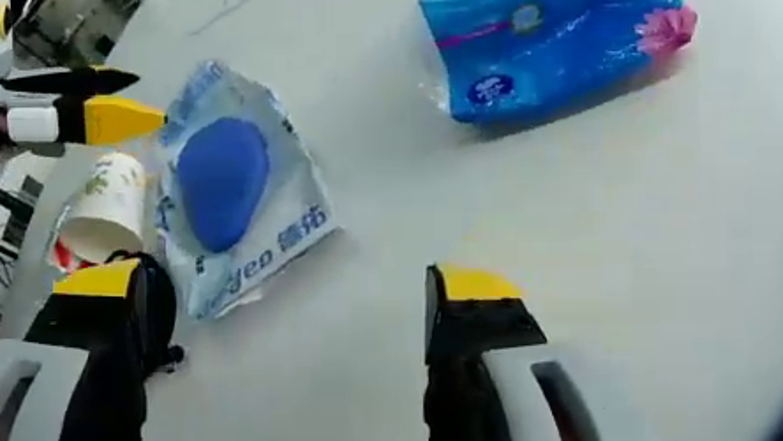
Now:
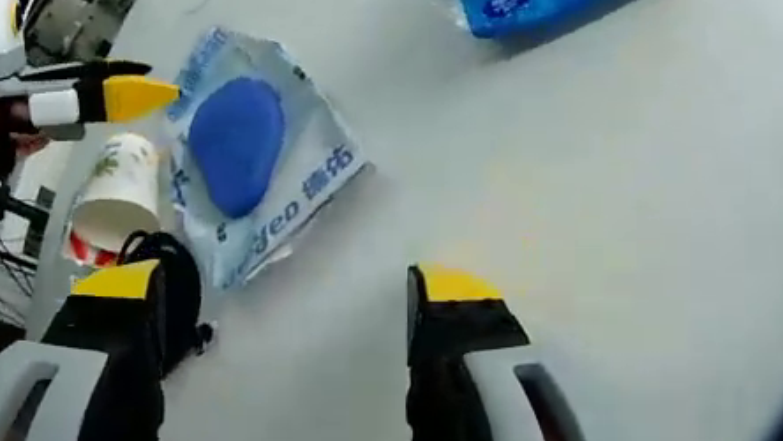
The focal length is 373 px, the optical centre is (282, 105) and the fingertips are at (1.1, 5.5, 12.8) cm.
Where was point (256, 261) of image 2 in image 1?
[228, 300]
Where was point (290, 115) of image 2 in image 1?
[274, 163]
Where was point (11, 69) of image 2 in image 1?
out of view
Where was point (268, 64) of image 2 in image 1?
[259, 109]
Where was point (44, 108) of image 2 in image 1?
[23, 124]
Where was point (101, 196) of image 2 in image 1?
[88, 214]
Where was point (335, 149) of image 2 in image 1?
[312, 207]
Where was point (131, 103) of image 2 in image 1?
[112, 128]
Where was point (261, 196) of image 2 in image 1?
[240, 237]
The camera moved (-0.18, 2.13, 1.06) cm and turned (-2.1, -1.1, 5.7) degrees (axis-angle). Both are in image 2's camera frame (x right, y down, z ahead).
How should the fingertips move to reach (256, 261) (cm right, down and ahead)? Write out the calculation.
Same point in image 1: (228, 300)
Lens distortion: too large to triangulate
Estimated depth ≈ 15.3 cm
Right of the camera ≈ -1.1 cm
Down from the camera ≈ 6.9 cm
Offset = (right, down, depth) - fingertips = (-1.1, 6.9, 15.3) - (1.1, 5.5, 12.8) = (-2.2, 1.4, 2.5) cm
If I closed now, would that point be between the fingertips? no
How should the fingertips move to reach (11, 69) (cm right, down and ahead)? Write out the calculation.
Same point in image 1: out of view, so can't triangulate
Estimated depth ≈ 21.1 cm
Right of the camera ≈ -19.1 cm
Down from the camera ≈ -2.5 cm
Offset = (right, down, depth) - fingertips = (-19.1, -2.5, 21.1) - (1.1, 5.5, 12.8) = (-20.2, -8.0, 8.3) cm
If I closed now, would that point be between the fingertips? no
